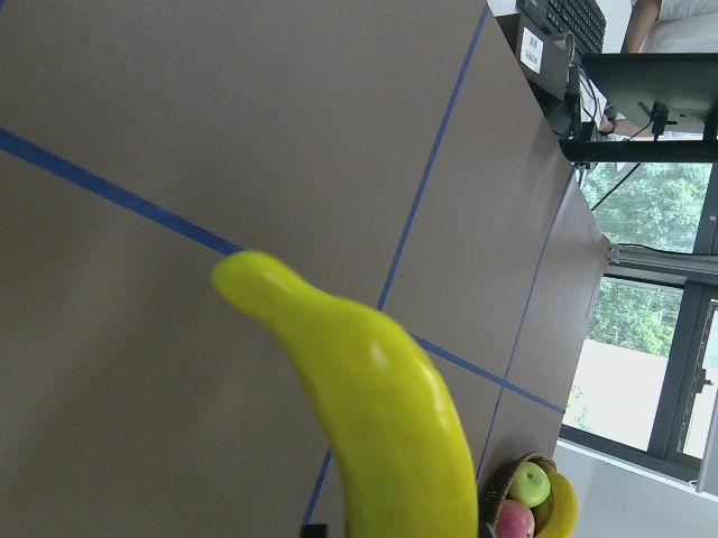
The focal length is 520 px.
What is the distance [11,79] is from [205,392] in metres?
0.24

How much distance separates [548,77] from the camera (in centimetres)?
88.5

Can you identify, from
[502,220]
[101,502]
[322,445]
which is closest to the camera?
[101,502]

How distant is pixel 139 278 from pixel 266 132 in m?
0.14

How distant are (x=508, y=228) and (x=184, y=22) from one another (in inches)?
21.67

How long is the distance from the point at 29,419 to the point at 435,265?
43.7 cm

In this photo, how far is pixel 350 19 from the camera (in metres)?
0.44

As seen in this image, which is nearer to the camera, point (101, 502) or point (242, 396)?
point (101, 502)

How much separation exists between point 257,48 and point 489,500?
77.1 cm

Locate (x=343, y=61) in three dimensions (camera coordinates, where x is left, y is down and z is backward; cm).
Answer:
(1.3, -18.0, -44.6)

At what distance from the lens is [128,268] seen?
1.082 feet

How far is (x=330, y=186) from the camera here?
0.46m

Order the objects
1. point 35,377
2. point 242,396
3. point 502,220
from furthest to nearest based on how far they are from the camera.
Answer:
point 502,220
point 242,396
point 35,377

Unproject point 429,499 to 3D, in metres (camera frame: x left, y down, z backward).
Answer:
(-0.020, 0.067, -0.152)

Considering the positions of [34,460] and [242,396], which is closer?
[34,460]

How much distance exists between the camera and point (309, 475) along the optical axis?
19.82 inches

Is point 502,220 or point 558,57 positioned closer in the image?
point 502,220

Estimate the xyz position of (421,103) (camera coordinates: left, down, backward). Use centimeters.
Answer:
(-6.5, -17.5, -54.3)

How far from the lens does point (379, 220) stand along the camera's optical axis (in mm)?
522

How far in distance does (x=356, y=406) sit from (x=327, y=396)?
1.5 cm

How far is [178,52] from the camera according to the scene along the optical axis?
1.087 ft

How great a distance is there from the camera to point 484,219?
69.7cm

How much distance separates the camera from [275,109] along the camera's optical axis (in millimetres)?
398
